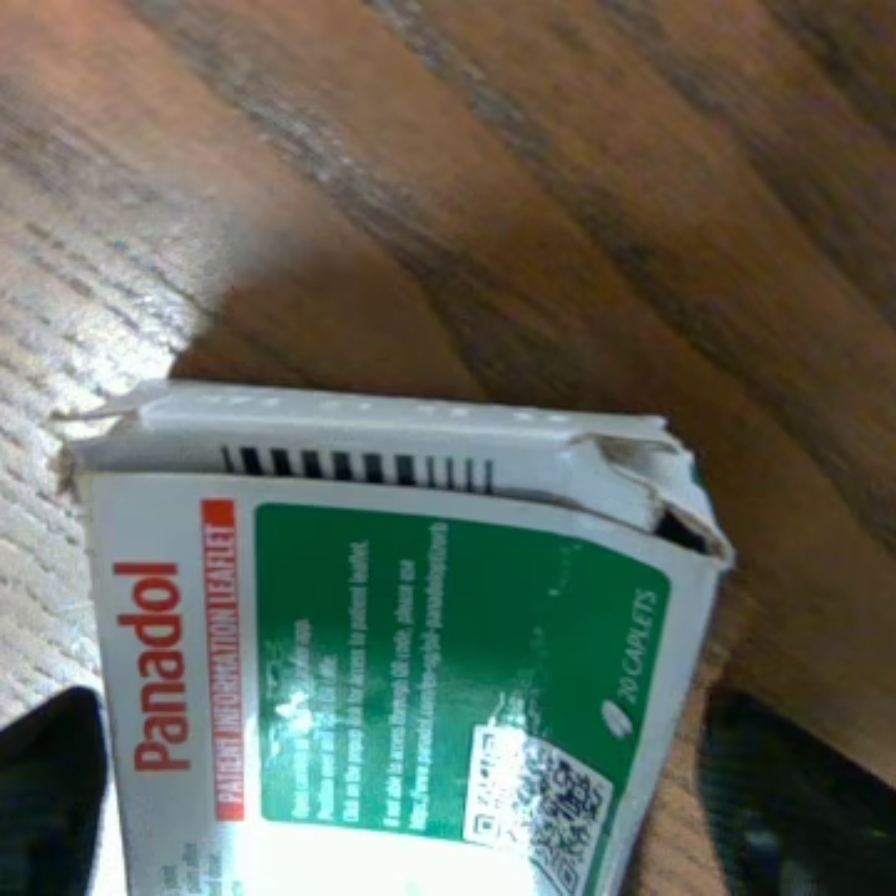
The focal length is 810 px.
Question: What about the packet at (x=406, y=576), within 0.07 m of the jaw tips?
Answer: yes

